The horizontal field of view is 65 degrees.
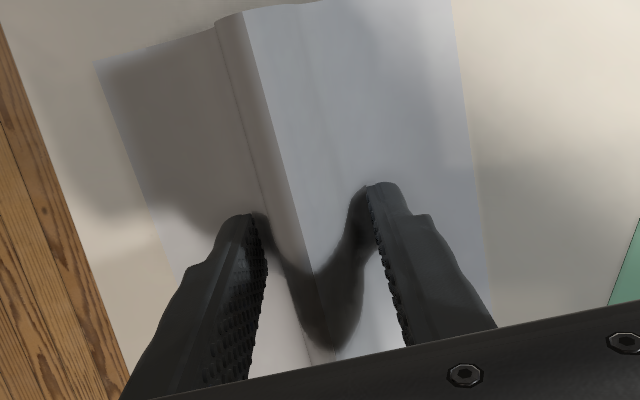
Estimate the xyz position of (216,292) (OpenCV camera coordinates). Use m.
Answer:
(-0.027, 0.024, 0.129)

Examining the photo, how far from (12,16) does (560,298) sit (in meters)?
0.232

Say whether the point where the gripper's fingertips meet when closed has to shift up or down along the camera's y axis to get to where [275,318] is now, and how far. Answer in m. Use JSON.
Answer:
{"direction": "down", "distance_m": 0.037}

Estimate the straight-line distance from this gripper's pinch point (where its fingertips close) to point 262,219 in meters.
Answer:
0.020

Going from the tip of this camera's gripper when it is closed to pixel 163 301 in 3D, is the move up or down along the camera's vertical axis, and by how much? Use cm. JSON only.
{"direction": "down", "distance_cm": 3.1}

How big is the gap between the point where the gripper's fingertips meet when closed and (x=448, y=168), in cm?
5.5

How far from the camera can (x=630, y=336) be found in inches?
2.54

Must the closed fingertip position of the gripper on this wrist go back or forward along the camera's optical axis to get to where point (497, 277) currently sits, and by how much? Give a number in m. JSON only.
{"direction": "forward", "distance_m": 0.020}

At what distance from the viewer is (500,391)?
0.202ft

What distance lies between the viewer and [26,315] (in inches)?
42.53

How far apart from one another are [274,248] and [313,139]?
6.0 centimetres

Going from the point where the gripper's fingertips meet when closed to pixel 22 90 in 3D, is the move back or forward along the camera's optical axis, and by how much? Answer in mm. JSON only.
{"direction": "forward", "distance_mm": 737}

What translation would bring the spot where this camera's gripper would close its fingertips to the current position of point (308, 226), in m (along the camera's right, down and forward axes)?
(-0.001, -0.004, -0.051)

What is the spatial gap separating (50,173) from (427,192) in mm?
966

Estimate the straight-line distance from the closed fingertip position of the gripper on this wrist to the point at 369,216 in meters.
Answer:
0.020

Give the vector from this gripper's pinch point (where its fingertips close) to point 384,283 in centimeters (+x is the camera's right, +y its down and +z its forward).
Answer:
(2.7, 2.2, 1.0)

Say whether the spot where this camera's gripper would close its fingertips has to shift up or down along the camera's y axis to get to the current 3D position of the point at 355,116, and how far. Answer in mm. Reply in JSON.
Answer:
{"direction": "up", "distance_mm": 40}

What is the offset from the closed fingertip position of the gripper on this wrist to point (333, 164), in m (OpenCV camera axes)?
(0.006, -0.022, -0.029)

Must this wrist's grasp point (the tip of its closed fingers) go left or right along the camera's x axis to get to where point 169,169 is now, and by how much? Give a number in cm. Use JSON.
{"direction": "left", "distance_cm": 5.5}

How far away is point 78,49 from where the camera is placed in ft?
0.572
